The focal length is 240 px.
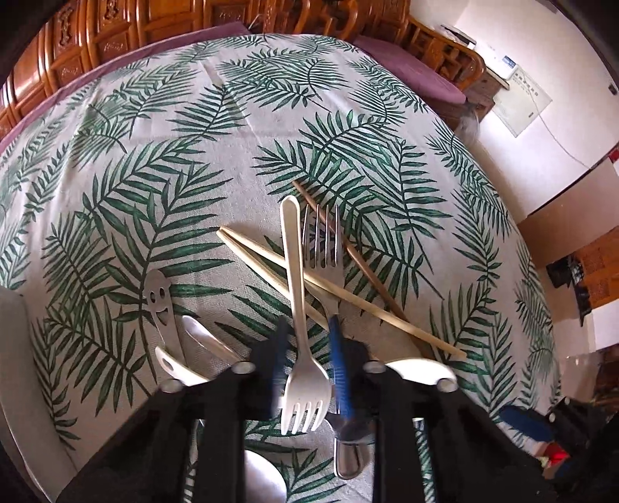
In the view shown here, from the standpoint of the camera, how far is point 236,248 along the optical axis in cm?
14.2

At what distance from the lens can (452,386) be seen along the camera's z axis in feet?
0.204

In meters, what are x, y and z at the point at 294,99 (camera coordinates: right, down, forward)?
(-0.015, -0.176, 0.211)

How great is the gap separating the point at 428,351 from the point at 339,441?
0.087 meters

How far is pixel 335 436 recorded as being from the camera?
113mm

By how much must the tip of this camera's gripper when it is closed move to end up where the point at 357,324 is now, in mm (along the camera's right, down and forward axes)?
(30, 3, 12)

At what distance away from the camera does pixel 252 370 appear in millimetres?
78

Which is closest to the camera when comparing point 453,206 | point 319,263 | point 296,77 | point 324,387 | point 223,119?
point 324,387

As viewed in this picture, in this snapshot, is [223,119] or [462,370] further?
[223,119]

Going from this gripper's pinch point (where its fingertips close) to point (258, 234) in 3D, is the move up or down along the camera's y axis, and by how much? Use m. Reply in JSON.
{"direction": "up", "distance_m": 0.053}

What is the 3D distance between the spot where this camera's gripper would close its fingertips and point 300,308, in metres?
0.011

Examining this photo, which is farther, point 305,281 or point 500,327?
point 500,327

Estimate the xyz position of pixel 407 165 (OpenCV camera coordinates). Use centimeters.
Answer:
(9.8, -9.7, 20.9)

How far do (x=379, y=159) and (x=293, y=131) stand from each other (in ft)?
0.274

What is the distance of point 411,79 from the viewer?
0.549m

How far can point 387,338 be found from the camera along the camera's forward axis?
0.472 ft

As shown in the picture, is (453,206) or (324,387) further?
(453,206)

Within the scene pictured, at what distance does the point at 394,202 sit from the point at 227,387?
0.178 metres

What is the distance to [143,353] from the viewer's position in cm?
10.8

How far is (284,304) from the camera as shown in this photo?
138 millimetres

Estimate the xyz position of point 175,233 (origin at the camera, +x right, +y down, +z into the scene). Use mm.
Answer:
(-88, -19, 137)

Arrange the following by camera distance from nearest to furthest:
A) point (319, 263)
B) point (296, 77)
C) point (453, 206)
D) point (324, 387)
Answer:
point (324, 387) < point (319, 263) < point (453, 206) < point (296, 77)

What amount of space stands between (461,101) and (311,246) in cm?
103.3

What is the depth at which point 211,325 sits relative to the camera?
0.124 m

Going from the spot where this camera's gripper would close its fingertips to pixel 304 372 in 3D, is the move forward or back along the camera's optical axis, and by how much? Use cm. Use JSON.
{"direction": "back", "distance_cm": 2.5}

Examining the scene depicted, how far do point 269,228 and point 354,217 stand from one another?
6.3 cm

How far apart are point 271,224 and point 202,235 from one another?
1.82 inches
